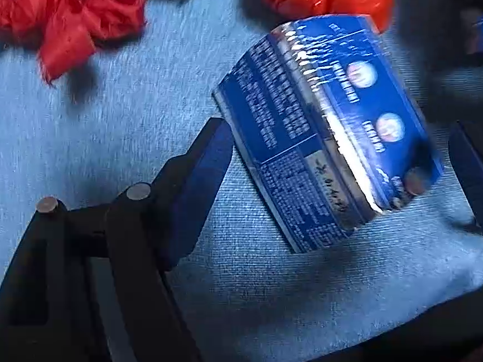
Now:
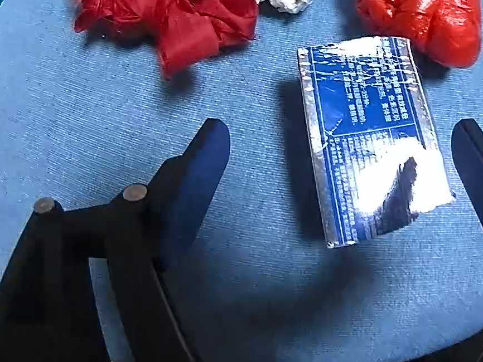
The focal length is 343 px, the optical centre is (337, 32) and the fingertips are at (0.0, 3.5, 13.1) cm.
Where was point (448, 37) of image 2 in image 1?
[349, 4]
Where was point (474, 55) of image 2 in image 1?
[385, 21]
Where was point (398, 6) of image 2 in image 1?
out of view
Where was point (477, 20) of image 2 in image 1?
out of view
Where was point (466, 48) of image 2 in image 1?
[373, 14]
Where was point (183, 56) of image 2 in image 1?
[61, 60]
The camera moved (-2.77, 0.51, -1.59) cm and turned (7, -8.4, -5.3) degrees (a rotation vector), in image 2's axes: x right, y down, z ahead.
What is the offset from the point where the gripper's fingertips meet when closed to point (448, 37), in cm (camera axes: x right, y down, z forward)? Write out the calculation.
Same point in image 1: (349, 4)
Lens distortion: too large to triangulate
Estimated depth ≈ 16.6 cm
Right of the camera ≈ 5.6 cm
Down from the camera ≈ 0.2 cm
Offset = (right, down, depth) − fingertips = (5.6, 0.2, 16.6) − (0.0, 3.5, 13.1) = (5.6, -3.3, 3.5) cm
Between the fingers? no
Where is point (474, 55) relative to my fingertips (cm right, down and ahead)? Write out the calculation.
Same point in image 1: (385, 21)
Lens distortion: too large to triangulate
Estimated depth ≈ 17.3 cm
Right of the camera ≈ 7.3 cm
Down from the camera ≈ 1.2 cm
Offset = (right, down, depth) − fingertips = (7.3, 1.2, 17.3) − (0.0, 3.5, 13.1) = (7.3, -2.3, 4.2) cm
Between the fingers? no
